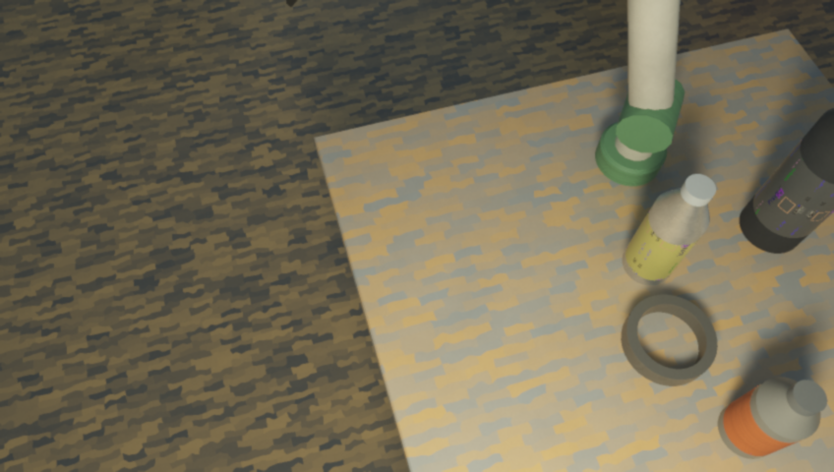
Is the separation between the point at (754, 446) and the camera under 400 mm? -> No.
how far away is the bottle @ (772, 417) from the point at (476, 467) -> Approx. 288 mm.
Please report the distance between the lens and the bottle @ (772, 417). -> Approx. 638 mm.
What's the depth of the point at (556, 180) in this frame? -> Approx. 880 mm.
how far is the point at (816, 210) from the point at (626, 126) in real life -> Approx. 222 mm.
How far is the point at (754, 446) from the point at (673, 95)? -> Approx. 385 mm.
